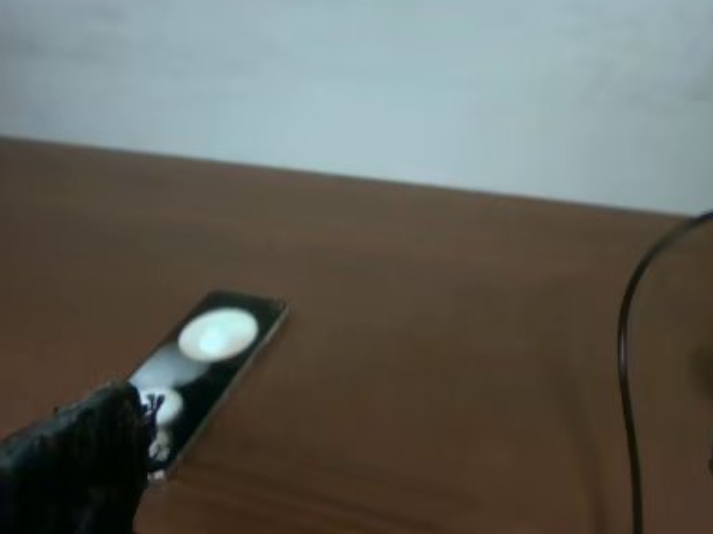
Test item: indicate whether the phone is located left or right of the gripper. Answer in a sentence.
That's left.
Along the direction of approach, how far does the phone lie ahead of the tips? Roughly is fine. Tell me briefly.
25 centimetres from the fingertips.
